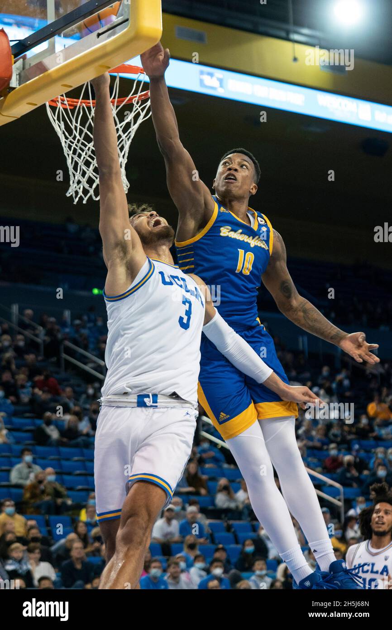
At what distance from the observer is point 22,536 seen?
912cm

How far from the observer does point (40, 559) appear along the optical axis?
8.60 metres

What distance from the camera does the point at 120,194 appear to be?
13.9ft

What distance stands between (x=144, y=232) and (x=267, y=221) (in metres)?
1.12

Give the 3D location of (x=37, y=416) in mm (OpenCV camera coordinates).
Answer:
(-2457, 1571, 12336)

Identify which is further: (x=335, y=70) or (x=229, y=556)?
(x=335, y=70)

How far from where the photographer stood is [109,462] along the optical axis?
162 inches

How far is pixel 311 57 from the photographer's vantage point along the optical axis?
1371 cm

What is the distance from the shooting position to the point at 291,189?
17047 millimetres

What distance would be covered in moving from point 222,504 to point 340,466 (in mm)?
2818

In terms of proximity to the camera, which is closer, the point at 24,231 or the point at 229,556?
the point at 229,556

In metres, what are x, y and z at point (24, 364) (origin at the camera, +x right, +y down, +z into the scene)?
(-3.00, 0.86, 13.85)

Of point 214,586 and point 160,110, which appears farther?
point 214,586

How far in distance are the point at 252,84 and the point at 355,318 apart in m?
6.78

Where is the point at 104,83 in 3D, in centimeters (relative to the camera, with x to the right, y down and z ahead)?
(-50, -126, 433)

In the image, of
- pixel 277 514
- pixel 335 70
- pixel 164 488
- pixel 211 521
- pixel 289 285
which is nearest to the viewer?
pixel 164 488

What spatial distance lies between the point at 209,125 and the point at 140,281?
11140 mm

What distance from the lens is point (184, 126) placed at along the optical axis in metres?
14.8

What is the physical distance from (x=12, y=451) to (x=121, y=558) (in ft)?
25.4

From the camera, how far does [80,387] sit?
1411 cm

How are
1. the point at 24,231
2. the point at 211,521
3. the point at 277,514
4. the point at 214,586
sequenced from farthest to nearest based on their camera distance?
1. the point at 24,231
2. the point at 211,521
3. the point at 214,586
4. the point at 277,514

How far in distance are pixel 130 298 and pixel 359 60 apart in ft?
38.0
